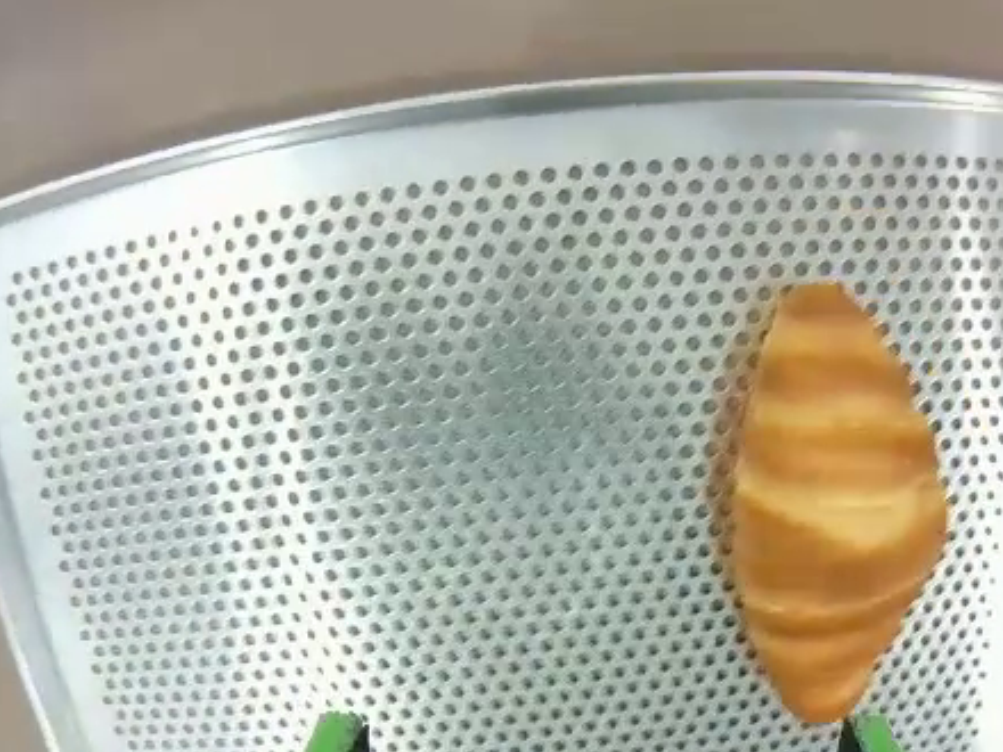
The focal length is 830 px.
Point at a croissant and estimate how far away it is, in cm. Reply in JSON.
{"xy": [835, 500], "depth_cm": 22.5}
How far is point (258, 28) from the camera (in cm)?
21.5
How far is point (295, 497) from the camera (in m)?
0.261
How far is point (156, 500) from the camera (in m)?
0.255
